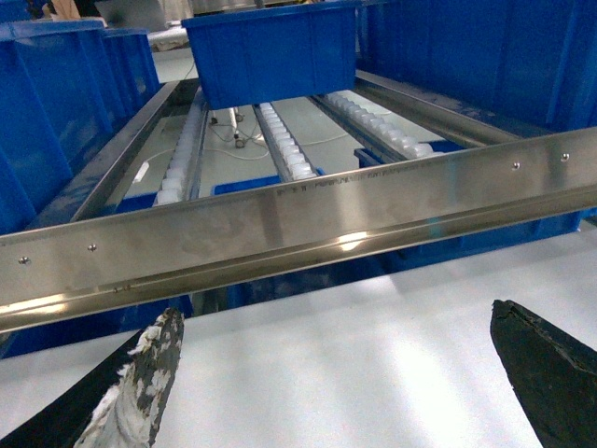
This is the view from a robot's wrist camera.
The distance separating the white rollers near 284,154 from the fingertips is 16.3 inches.
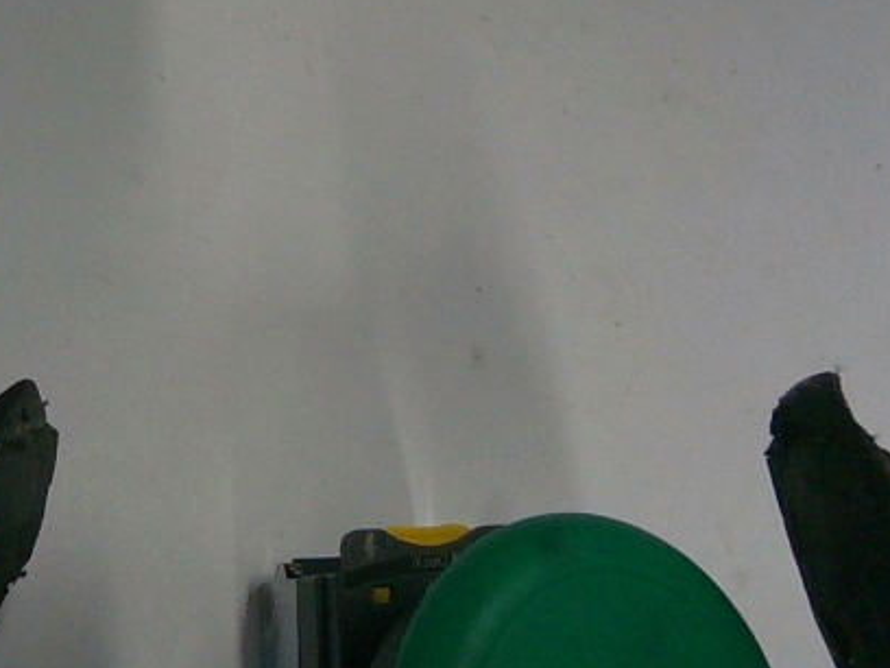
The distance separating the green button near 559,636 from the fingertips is 1.4 inches.
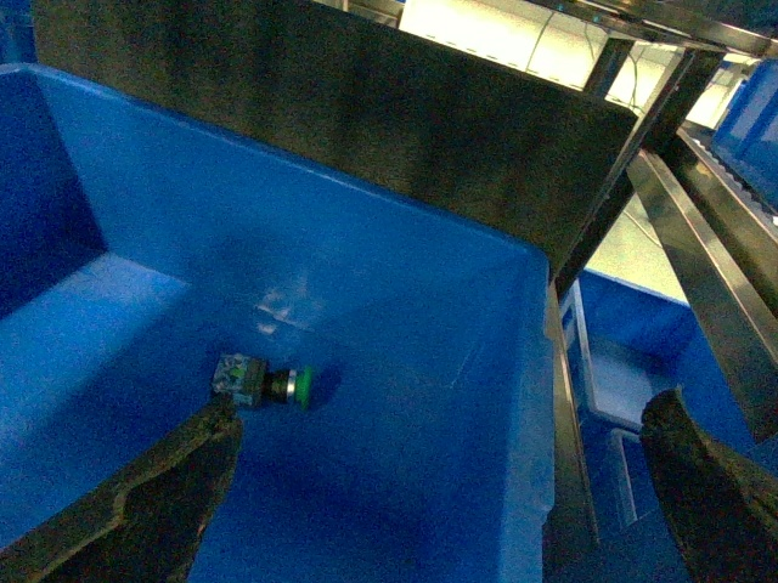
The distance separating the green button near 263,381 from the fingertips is 12.5 inches.
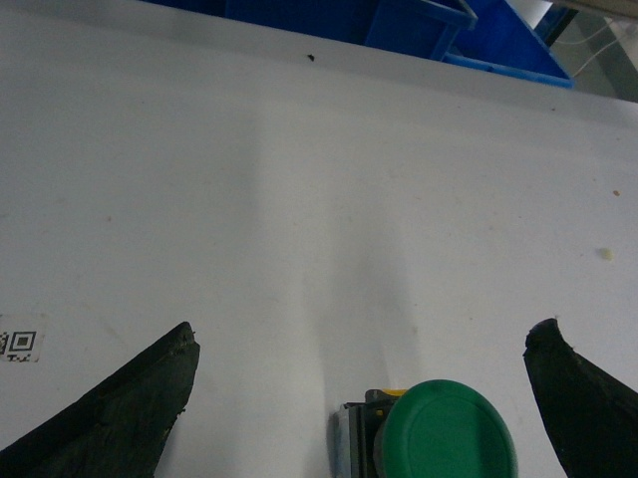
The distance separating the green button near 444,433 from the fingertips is 1.2 inches.
